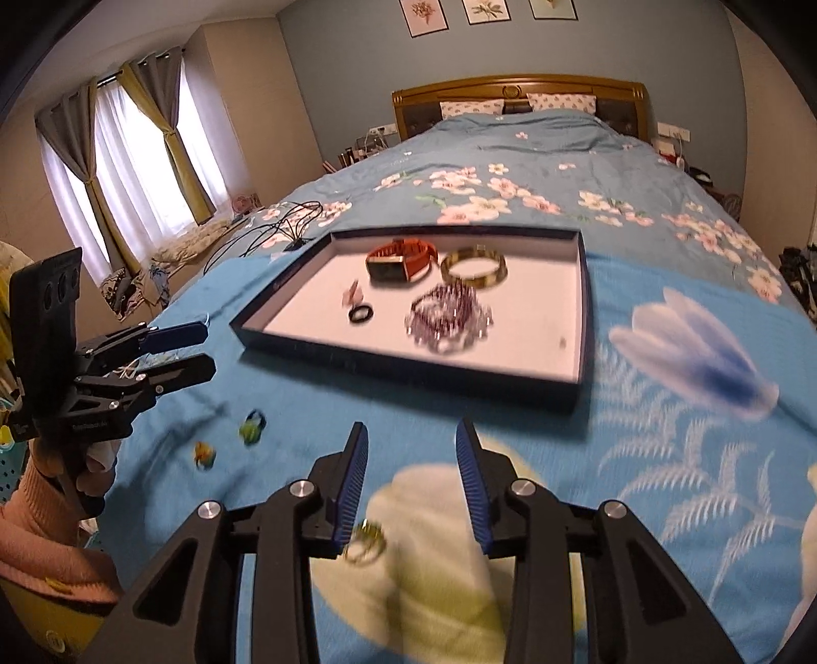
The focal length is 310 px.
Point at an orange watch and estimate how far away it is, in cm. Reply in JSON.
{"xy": [395, 261], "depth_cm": 28.3}
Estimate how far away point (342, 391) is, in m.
0.22
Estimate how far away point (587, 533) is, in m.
0.06
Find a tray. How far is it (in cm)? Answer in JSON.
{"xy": [531, 360], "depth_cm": 19.9}
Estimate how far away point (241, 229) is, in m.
1.02
